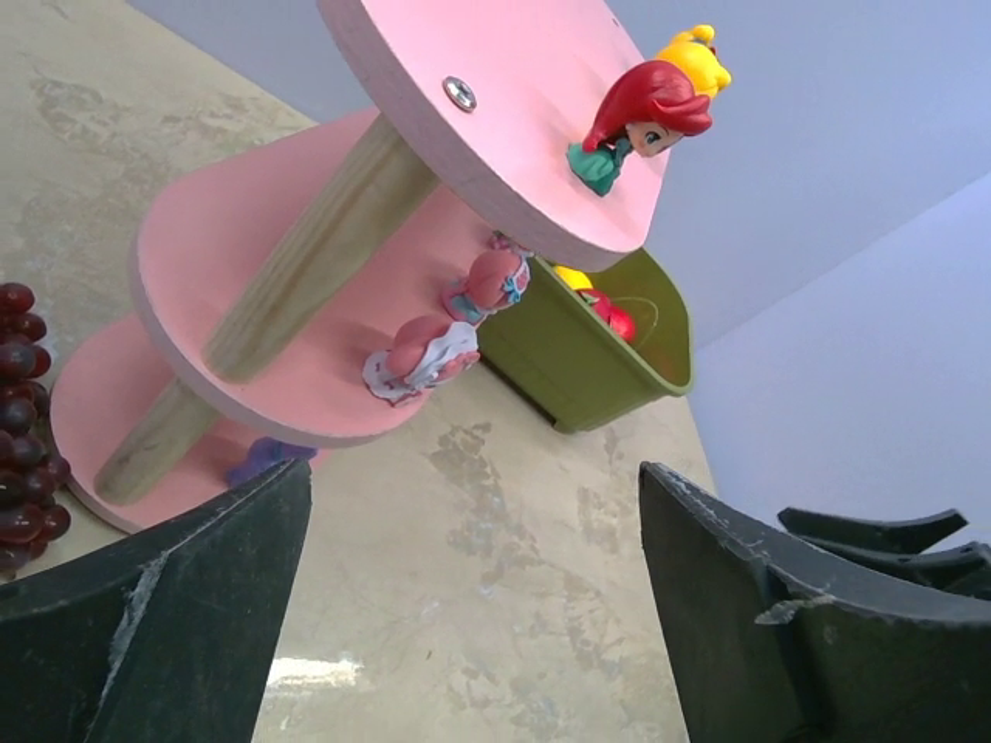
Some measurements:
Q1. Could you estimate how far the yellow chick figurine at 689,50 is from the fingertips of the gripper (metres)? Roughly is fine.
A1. 0.27 metres

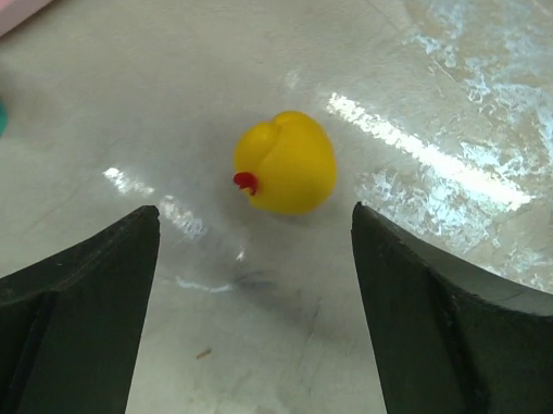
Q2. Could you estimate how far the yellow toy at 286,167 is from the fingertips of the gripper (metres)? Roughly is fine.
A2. 0.02 metres

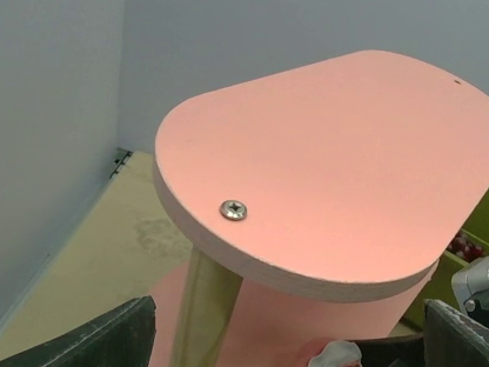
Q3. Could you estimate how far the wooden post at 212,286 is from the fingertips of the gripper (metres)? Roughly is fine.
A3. 0.10 metres

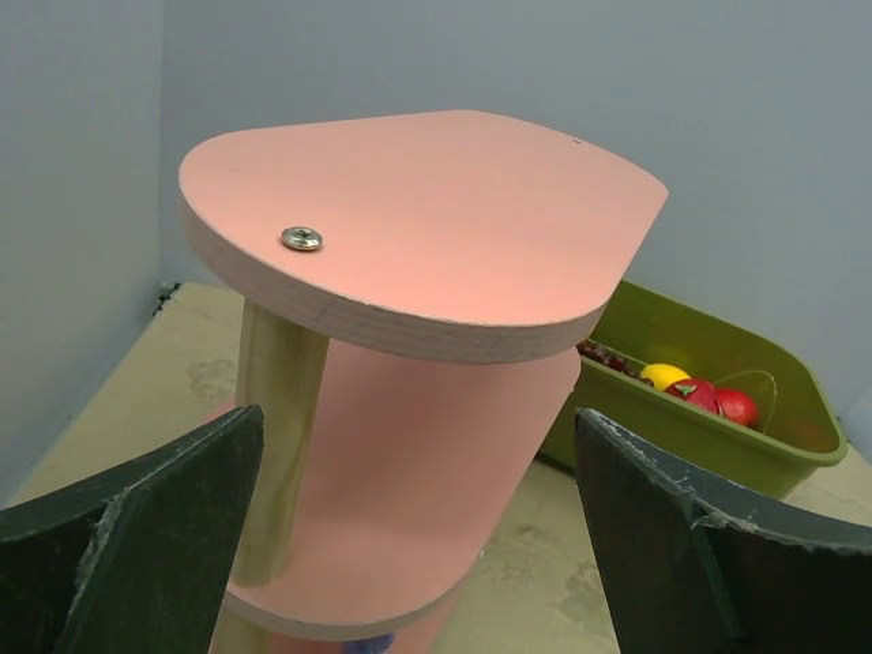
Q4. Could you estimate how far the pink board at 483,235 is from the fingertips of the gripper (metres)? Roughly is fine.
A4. 0.09 metres

